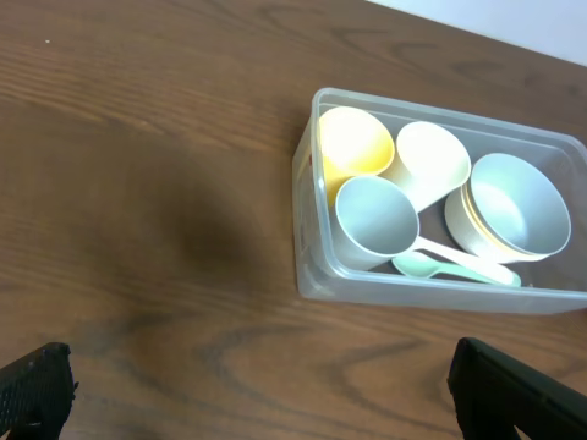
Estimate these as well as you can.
**The round yellow cup: left or right of the hand?**
right

**Looking down the gripper's axis, how far ahead of the tips is the round yellow cup?**
31.9 centimetres

